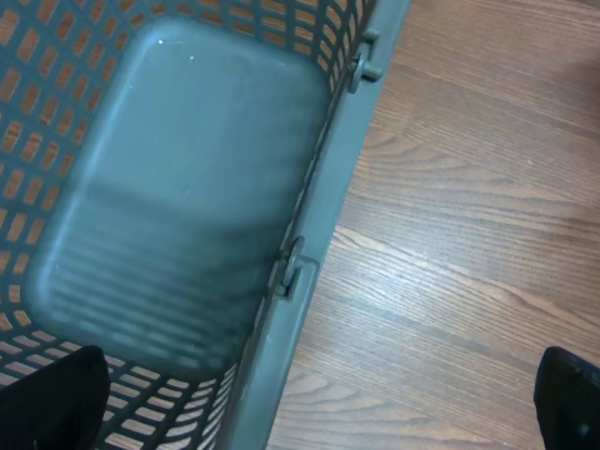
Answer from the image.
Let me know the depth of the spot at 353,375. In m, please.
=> 0.428 meters
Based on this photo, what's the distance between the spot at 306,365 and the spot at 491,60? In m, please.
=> 0.418 meters
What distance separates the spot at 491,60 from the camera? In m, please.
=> 0.480 meters
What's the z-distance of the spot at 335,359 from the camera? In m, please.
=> 0.431 meters
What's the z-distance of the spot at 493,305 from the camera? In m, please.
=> 0.438 meters
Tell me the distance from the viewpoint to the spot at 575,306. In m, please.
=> 0.438 meters
